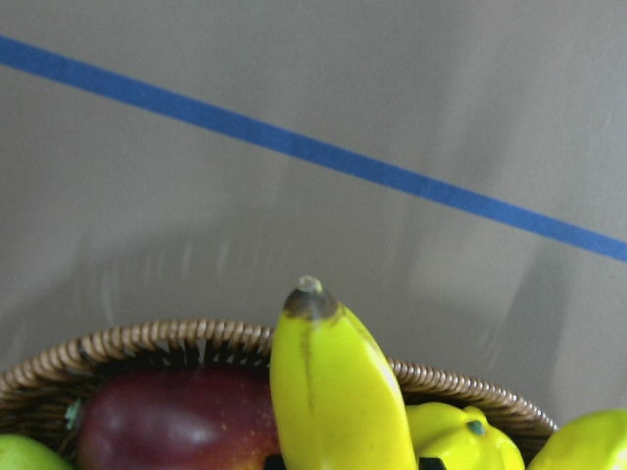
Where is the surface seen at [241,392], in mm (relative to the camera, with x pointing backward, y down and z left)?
(-165, 58, 26)

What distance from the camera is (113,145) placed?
0.18 metres

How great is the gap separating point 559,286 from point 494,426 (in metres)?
0.09

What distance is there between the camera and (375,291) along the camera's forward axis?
22.1 cm

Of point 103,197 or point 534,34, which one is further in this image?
point 534,34

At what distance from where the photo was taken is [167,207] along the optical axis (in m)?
0.19

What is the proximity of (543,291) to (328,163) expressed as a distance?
13.7cm

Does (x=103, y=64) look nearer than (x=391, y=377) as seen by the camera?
No

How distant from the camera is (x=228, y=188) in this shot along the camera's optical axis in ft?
0.65

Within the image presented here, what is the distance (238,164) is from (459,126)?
0.10 m

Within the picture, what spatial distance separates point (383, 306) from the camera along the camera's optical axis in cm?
22.4

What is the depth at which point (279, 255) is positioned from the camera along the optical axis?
0.21 meters

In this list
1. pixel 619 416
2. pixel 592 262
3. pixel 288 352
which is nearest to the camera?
pixel 288 352

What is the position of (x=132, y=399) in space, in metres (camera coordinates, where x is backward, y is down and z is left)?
(-0.154, 0.057, 0.062)

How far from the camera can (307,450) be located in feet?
0.37

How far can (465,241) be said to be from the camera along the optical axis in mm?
226

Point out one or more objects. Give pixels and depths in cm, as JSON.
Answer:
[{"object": "banana", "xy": [333, 393], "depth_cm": 10.6}]

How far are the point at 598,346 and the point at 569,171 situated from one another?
0.10 meters
